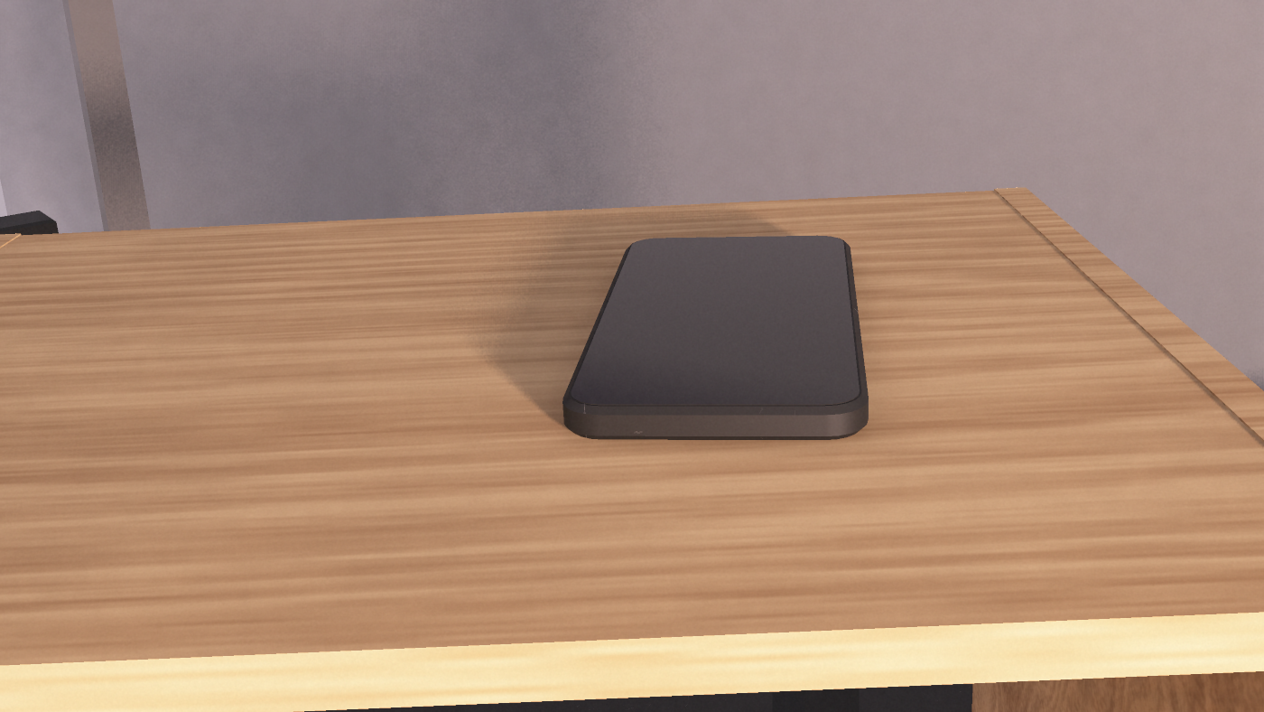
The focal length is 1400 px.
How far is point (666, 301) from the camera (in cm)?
37.4
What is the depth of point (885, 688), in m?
2.527
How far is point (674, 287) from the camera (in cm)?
38.5
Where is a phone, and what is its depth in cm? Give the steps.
Position in the image: (724, 343)
Edges: (589, 337), (860, 337)
Span in the image = 860 - 589 = 271 px
Actual span ≈ 6.7 cm
Distance from the camera = focal length × actual span / span in the image = 1400 × 6.7 / 271 = 34.6 cm
